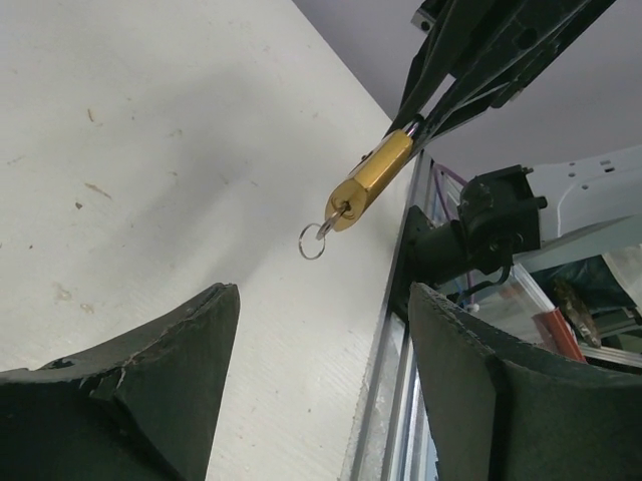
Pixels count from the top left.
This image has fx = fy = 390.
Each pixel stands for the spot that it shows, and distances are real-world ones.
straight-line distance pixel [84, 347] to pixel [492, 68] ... 236 millimeters
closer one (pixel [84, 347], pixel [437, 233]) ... pixel [84, 347]
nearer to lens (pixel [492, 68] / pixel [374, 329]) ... pixel [492, 68]
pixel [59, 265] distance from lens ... 197 millimeters
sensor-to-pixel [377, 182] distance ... 175 millimeters
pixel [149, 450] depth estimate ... 77 millimeters
